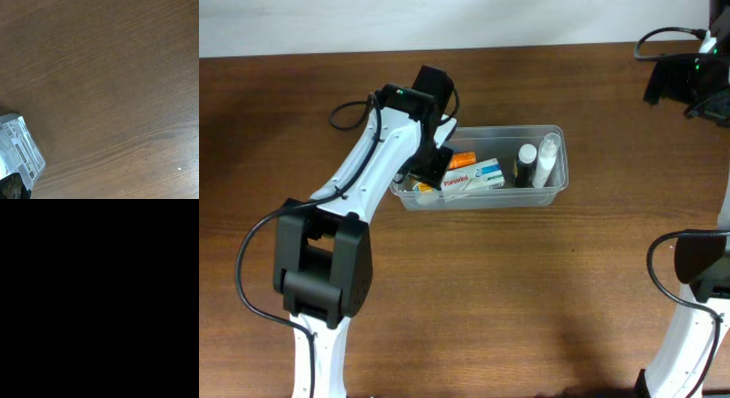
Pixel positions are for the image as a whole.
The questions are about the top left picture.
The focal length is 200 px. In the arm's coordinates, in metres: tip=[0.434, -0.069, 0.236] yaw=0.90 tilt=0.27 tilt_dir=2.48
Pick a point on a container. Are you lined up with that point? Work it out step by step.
Container: pixel (17, 146)
Going straight down, the gripper lands at: (121, 108)
Error right in the image ≈ -0.149 m
Error up in the image ≈ -0.047 m
Image right, in the arm's axes = (cos(yaw), sin(yaw)) = (cos(0.90), sin(0.90)) = (0.622, 0.783)
Image up, in the arm's axes = (-sin(yaw), cos(yaw)) = (-0.783, 0.622)
Move = error right × image right + error up × image up = -0.149 × (0.622, 0.783) + (-0.047) × (-0.783, 0.622) = (-0.056, -0.146) m
New position = tip + move = (0.434, -0.069) + (-0.056, -0.146) = (0.378, -0.215) m
Distance to move = √((-0.056)² + (-0.146)²) = 0.156 m
Lined up (within 0.02 m)? 0.156 ≥ 0.02, so no
